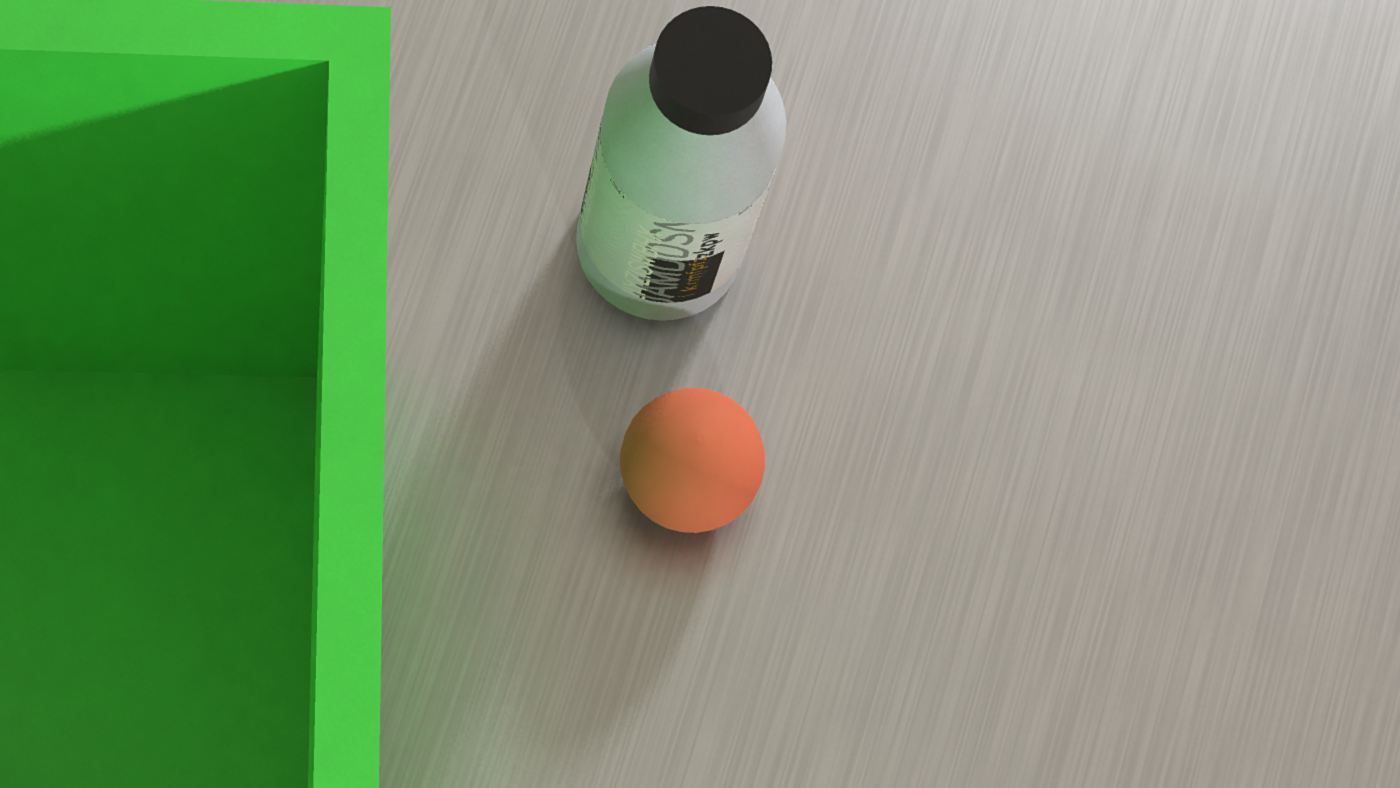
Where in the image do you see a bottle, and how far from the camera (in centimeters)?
(682,166), 89.4 centimeters

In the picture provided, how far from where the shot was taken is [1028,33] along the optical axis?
40.55 inches

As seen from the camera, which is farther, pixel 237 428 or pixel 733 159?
pixel 237 428

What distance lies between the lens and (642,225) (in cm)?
92.5

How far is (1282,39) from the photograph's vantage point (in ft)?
3.409

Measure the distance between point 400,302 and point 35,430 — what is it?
10.8 centimetres

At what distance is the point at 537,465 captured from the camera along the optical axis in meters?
0.970

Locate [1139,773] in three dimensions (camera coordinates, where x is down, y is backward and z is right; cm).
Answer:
(10.5, -96.2, 12.2)

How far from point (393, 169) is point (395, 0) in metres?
0.053

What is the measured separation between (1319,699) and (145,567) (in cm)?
32.8

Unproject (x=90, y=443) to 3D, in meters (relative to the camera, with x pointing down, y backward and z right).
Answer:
(0.014, -0.954, -0.167)

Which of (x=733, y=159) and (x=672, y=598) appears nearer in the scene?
(x=733, y=159)

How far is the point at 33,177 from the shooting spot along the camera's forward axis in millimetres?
825

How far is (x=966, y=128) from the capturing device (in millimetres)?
1018

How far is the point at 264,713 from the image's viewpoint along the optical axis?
3.070 ft

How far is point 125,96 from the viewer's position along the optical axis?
0.780 metres

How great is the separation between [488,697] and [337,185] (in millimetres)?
233
